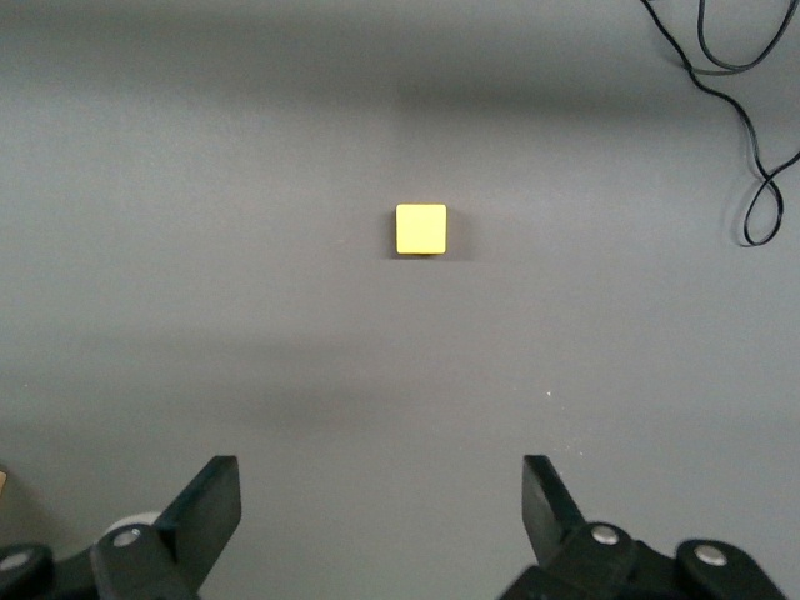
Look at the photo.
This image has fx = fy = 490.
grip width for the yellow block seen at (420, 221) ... 5 cm.
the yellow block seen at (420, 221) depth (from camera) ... 50 cm.
